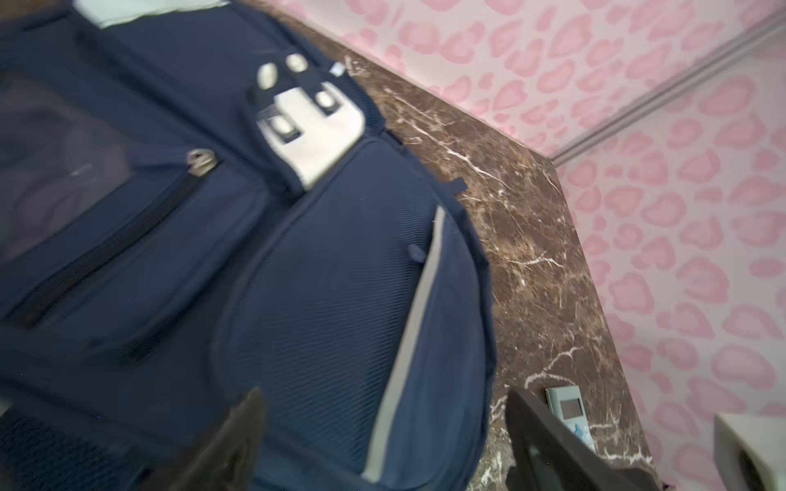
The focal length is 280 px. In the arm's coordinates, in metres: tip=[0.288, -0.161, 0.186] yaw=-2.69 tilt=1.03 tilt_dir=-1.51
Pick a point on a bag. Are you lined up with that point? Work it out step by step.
Bag: at (211, 264)
Going straight down, the gripper lands at: (313, 398)
Error right in the picture ~ -0.060 m
Error up in the picture ~ 0.061 m
Picture right, in the arm's axes = (cos(yaw), sin(yaw)) = (cos(-2.69), sin(-2.69)) = (-0.900, -0.436)
Picture up, in the arm's axes = (-sin(yaw), cos(yaw)) = (0.436, -0.900)
Move = error right * picture right + error up * picture up = -0.060 * (-0.900, -0.436) + 0.061 * (0.436, -0.900) = (0.081, -0.029) m
Target = tip + move = (0.288, -0.161) + (0.081, -0.029) = (0.369, -0.190) m
Distance to move = sqrt(0.081**2 + (-0.029)**2) = 0.086 m
Lined up (within 0.02 m)? 0.086 >= 0.02, so no
